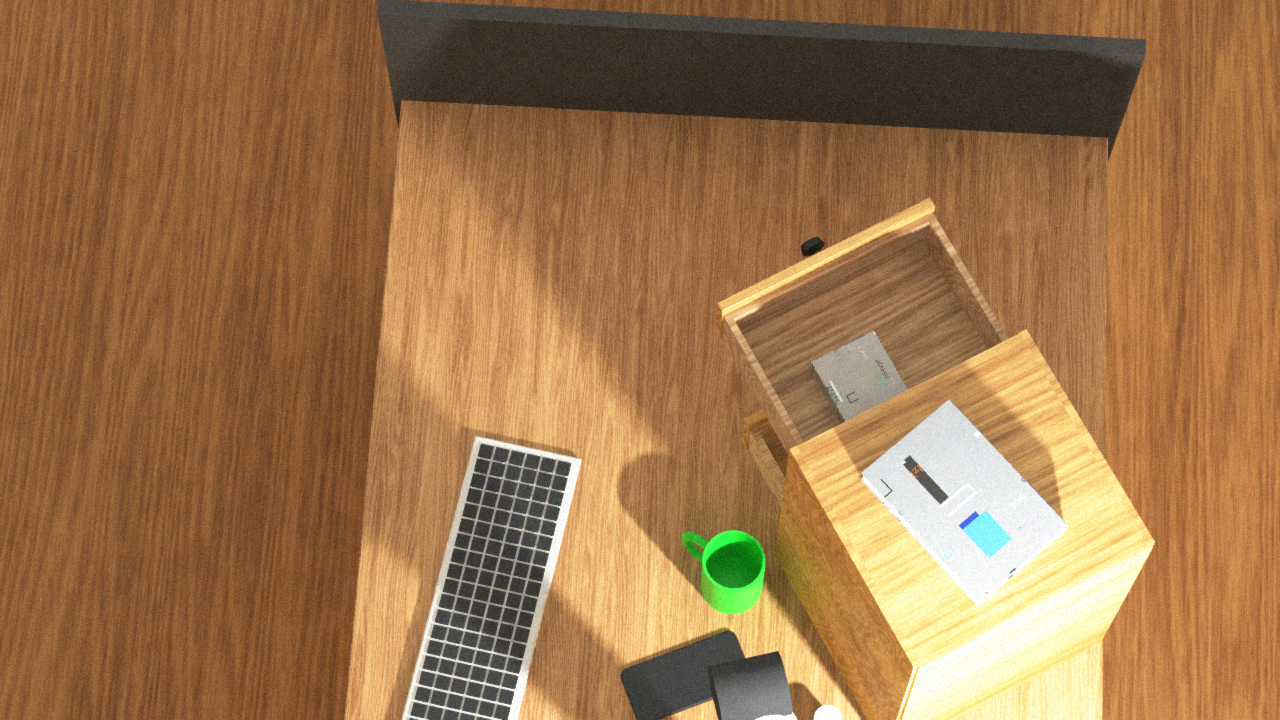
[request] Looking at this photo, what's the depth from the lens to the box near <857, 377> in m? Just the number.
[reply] 3.44
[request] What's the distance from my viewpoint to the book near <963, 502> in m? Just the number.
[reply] 3.30
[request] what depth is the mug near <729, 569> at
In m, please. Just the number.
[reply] 3.71
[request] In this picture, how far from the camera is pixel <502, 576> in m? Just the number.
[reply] 3.70
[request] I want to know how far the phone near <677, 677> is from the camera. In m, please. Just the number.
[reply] 3.66
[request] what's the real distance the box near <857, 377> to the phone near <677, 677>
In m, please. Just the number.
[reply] 0.46
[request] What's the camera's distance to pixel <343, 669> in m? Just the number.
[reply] 4.33
